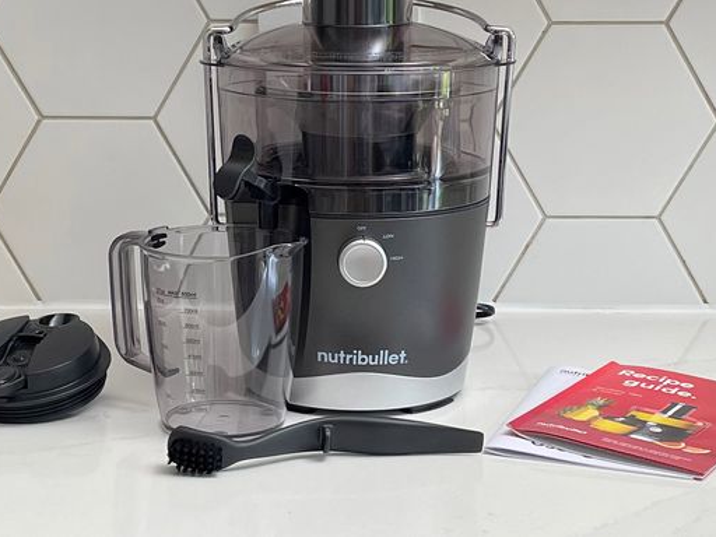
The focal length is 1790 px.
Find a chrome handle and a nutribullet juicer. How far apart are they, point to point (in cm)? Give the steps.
Chrome handle: pixel (492, 52), depth ≈ 135.4 cm
Nutribullet juicer: pixel (362, 150), depth ≈ 126.0 cm
Difference across the image ≈ 12.4 cm
Depth difference = 135.4 - 126.0 = 9.4 cm
Total distance = sqrt(difference across the image^2 + depth difference^2) = sqrt(12.4^2 + 9.4^2) = 15.6 cm
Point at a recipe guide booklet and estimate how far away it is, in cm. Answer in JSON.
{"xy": [634, 420], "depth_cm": 128.9}
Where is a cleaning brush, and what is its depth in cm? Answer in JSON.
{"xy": [319, 439], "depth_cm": 123.3}
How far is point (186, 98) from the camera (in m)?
1.54
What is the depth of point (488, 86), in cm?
133.4
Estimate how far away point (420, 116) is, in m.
1.27
